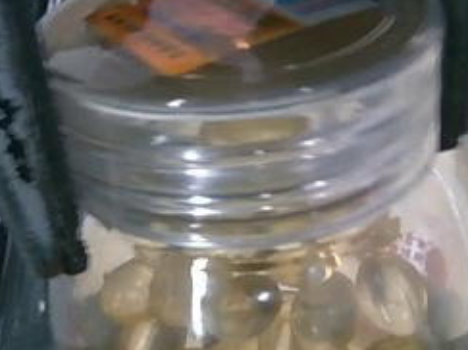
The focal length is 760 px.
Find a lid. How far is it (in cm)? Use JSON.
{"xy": [245, 108], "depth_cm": 6.0}
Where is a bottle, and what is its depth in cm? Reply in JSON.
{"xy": [262, 329], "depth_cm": 7.0}
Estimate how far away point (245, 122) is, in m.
0.06
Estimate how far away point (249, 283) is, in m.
0.07
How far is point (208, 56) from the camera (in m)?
0.07
